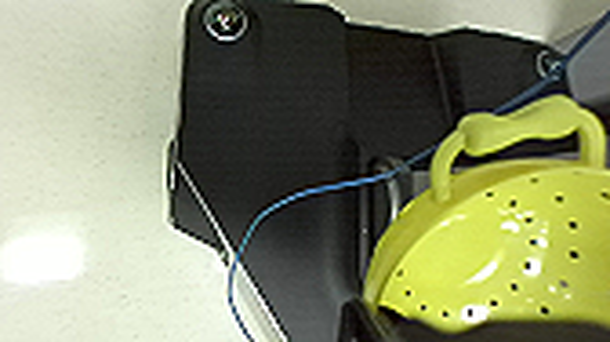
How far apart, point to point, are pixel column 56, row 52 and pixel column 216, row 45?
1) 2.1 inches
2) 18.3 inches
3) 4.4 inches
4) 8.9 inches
2
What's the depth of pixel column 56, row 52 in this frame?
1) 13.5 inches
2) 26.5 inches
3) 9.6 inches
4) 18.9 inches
2
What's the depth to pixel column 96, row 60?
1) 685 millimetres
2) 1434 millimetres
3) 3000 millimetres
1
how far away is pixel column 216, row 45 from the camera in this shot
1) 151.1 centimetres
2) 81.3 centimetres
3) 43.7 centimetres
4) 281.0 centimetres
3
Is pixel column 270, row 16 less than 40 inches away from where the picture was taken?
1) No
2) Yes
2
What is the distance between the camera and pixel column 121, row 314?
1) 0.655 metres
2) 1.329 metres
1
